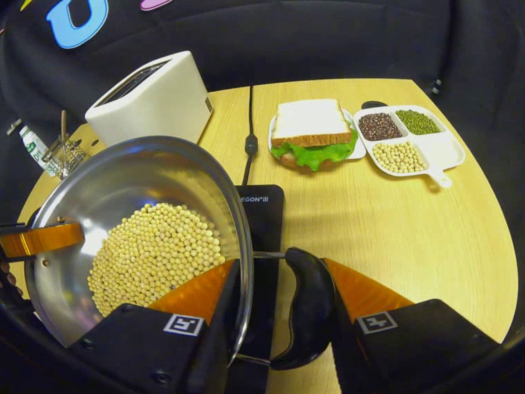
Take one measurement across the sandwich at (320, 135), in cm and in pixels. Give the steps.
True size: about 10.7 cm
Edges: (271, 135), (357, 135)
Size in the image = 357 - 271 = 86 px
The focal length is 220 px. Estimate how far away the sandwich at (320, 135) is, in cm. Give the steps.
Distance from the camera = focal length * true size / size in the image = 220 * 10.7 / 86 = 27.4 cm
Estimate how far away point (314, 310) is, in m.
0.078
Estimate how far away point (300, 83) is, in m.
0.472
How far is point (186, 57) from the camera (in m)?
0.319
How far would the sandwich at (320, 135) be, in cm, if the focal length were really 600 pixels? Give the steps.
Distance from the camera = focal length * true size / size in the image = 600 * 10.7 / 86 = 74.7 cm
